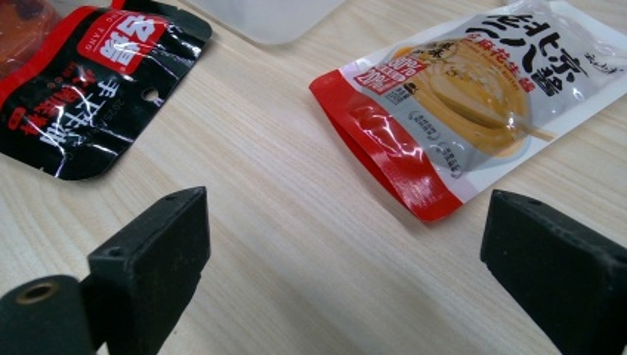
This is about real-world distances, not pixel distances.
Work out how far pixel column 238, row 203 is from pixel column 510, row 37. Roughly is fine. about 6 inches
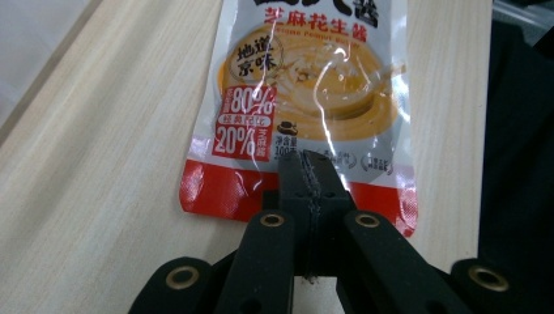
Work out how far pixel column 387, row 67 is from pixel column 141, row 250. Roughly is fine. about 5 inches
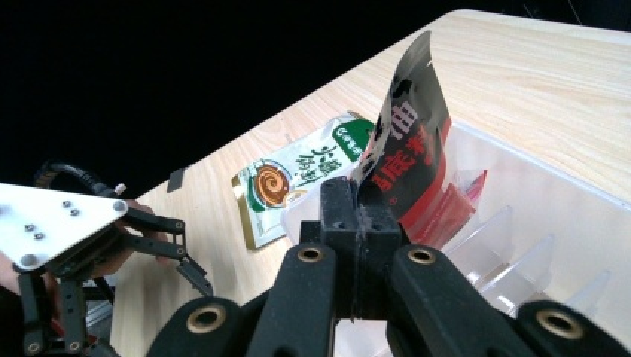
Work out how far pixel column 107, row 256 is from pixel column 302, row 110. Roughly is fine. about 12 inches
